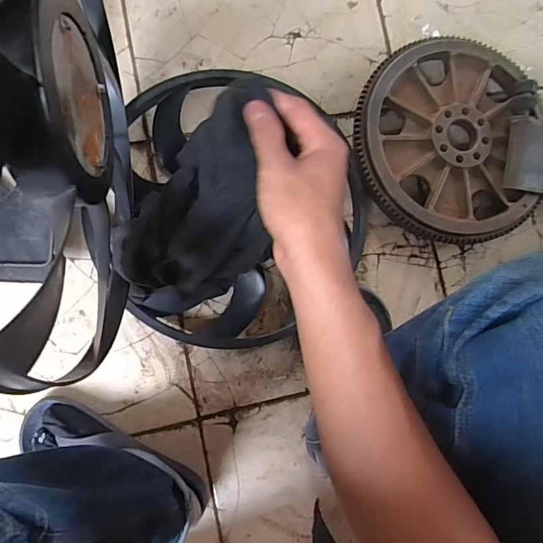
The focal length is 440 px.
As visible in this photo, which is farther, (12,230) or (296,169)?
(12,230)

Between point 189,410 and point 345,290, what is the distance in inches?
16.18

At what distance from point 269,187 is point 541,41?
28.07 inches

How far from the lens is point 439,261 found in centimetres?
68.8

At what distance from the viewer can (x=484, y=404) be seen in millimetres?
261

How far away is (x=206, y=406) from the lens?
0.615m

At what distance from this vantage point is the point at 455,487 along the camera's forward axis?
26.4 cm

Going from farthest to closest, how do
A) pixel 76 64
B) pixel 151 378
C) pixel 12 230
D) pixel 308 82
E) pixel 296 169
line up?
pixel 308 82
pixel 151 378
pixel 12 230
pixel 76 64
pixel 296 169

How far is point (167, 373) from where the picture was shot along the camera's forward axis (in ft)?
2.010

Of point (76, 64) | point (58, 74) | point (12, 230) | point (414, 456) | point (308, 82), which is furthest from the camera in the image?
point (308, 82)

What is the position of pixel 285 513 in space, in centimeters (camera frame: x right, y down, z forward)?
(1.9, 34.4, 62.8)

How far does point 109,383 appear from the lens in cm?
59.3

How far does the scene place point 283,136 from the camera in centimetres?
30.8

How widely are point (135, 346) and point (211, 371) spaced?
0.362ft

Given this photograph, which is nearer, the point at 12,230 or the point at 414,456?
the point at 414,456

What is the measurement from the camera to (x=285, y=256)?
29.1 cm

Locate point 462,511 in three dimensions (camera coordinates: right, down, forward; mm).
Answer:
(111, 139, 256)

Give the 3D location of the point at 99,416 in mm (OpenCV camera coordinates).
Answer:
(-224, 189, 574)

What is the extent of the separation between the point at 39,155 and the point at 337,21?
22.19 inches

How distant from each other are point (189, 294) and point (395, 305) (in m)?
0.338

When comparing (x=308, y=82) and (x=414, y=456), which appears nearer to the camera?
(x=414, y=456)

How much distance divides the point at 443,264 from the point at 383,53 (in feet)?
1.137

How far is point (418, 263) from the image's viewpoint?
68.1cm
